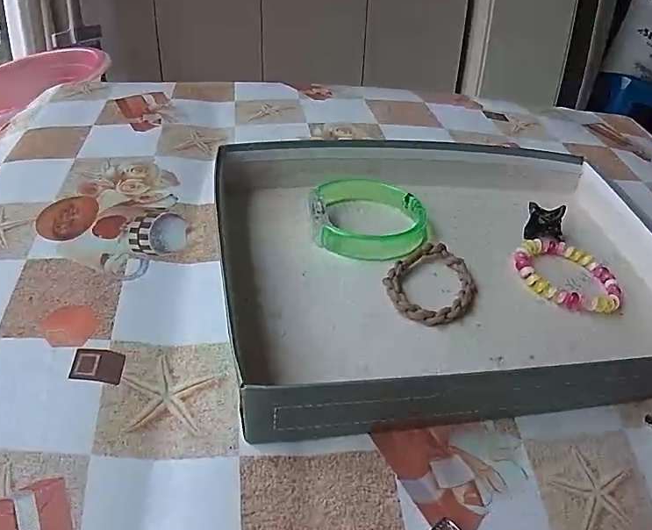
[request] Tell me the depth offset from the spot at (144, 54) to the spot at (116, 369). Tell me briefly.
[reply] Around -118.1 cm, I think.
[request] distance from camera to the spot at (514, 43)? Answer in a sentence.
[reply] The spot at (514, 43) sits about 137.7 cm away.
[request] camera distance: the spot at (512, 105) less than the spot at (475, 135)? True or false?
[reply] false
